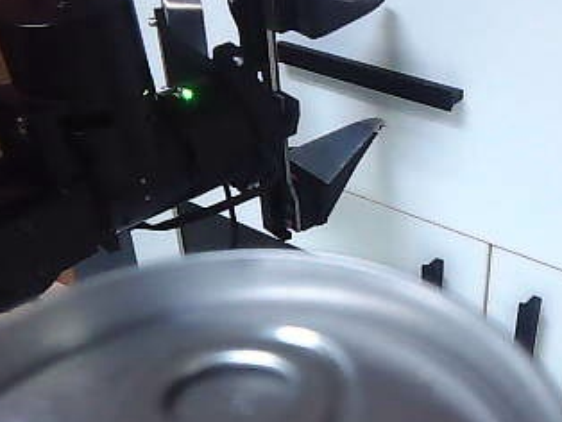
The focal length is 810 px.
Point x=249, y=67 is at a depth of 44.7 cm.
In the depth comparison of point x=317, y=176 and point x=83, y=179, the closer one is point x=83, y=179.
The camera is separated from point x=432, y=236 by 56.9 cm.
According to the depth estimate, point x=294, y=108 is 46.5 cm from the camera.
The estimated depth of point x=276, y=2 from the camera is 43.6 cm.
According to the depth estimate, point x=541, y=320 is 53.0 cm from the camera.
